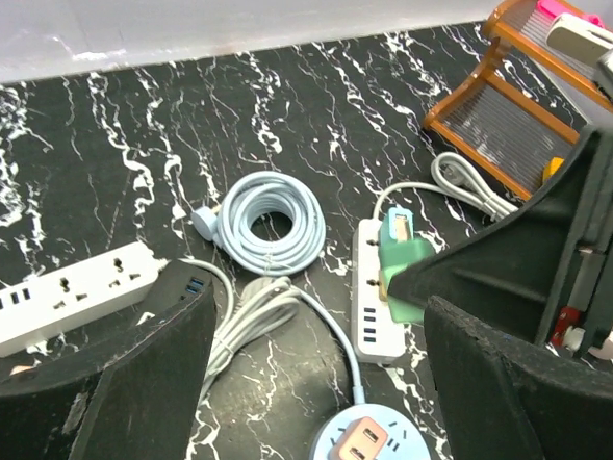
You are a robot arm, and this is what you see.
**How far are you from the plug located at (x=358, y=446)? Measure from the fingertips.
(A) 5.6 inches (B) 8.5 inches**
(B)

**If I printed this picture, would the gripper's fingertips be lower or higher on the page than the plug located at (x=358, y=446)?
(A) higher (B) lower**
(A)

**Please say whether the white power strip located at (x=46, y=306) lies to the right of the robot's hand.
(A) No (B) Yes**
(A)

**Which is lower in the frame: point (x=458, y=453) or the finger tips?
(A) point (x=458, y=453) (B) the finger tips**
(A)

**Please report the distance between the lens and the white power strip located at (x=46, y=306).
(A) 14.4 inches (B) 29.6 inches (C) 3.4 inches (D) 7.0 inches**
(A)

